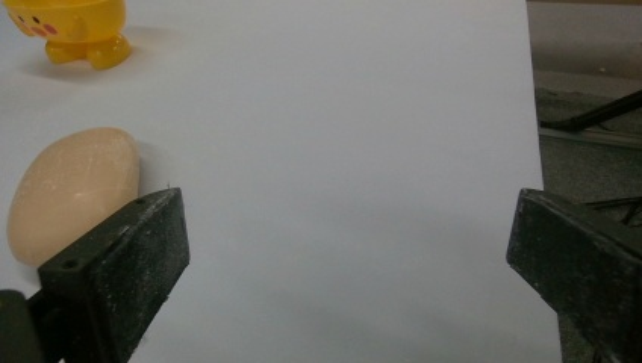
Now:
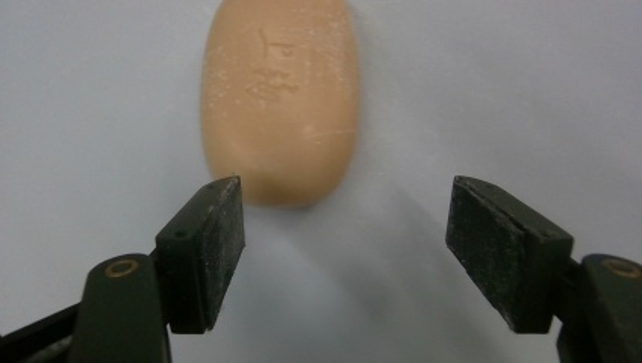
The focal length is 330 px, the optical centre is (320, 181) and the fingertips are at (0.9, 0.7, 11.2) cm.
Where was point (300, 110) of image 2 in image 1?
[83, 182]
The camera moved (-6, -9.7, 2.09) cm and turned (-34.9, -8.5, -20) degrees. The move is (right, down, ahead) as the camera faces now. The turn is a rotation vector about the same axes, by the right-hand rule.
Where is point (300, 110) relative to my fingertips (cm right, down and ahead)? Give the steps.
Match in image 1: (83, 182)
Lens distortion: small
With the camera's turn undone = (83, 182) rotated by (34.9, 8.5, 20) degrees = (150, -131)
Parallax in y = -131 − 110 = -241 px
Pixels from centre = -131 − 181 = -312 px
Depth = (focal length × move down − pixels from centre × move ahead) / parallax = (330 × (-9.7) − (-312) × 2.09) / (-241) = (-3201 − (-652.08)) / (-241) = -2548.92 / (-241) = 10.6 cm
Right of the camera = (x − centre x) × depth / focal length = (300 − 320) × 10.6 / 330 = -0.6 cm
Down from the camera = (y − centre y) × depth / focal length = (110 − 181) × 10.6 / 330 = -2.3 cm
Offset = (right, down, depth) − fingertips = (-0.6, -2.3, 10.6) − (0.9, 0.7, 11.2) = (-1.5, -3.0, -0.6) cm
Would the fingertips close on that exact spot? no
